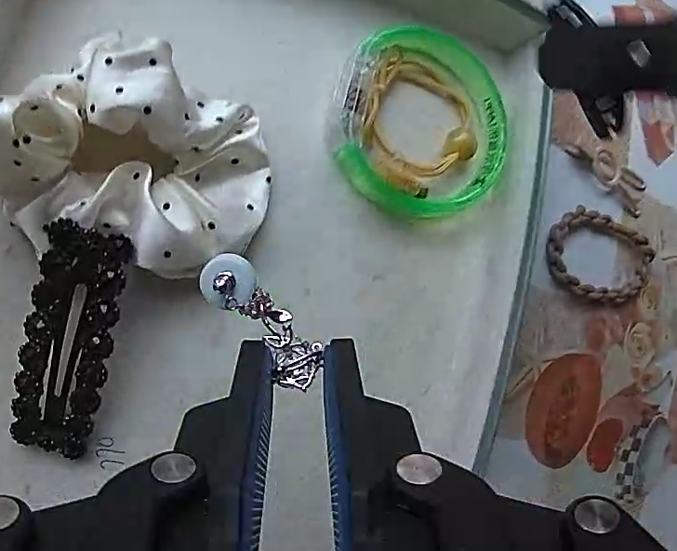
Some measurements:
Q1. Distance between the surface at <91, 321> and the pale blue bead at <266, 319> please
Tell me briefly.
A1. I'd say 6.6 cm.

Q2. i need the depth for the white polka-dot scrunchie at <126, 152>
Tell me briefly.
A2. Somewhere near 17.6 cm.

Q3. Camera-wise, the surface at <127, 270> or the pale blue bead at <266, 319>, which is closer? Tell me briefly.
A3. It's the pale blue bead at <266, 319>.

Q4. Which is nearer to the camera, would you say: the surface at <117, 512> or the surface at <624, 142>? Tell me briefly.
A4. The surface at <117, 512>, it seems.

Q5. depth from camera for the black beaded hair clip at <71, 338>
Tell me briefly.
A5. Depth: 16.6 cm.

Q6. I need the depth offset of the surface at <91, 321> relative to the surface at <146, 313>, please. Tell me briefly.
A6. My estimate is -2.7 cm.

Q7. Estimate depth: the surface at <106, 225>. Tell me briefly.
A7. Somewhere near 17.1 cm.

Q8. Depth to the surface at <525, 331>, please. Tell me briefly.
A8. About 24.3 cm.

